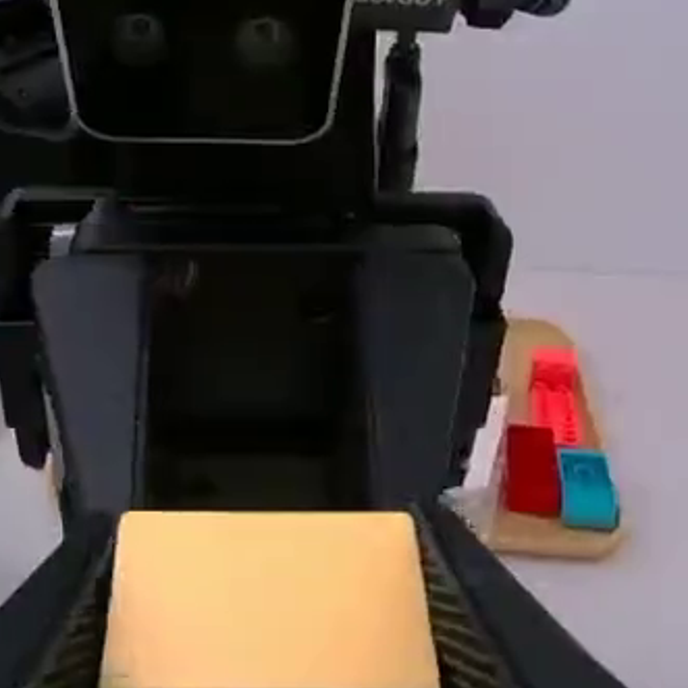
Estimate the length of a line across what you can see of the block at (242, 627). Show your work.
Actual size ≈ 3.1 cm
Opposite edges: (107, 627), (429, 627)
Apparent size = 429 − 107 = 322 px
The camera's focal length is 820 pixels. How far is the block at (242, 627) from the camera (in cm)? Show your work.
Distance from the camera = focal length × actual size / apparent size = 820 × 3.1 / 322 = 7.9 cm
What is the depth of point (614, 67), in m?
0.728
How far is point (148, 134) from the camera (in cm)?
13.1
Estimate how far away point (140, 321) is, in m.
0.130
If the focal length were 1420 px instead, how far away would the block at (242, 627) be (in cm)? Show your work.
Distance from the camera = focal length × actual size / apparent size = 1420 × 3.1 / 322 = 13.7 cm
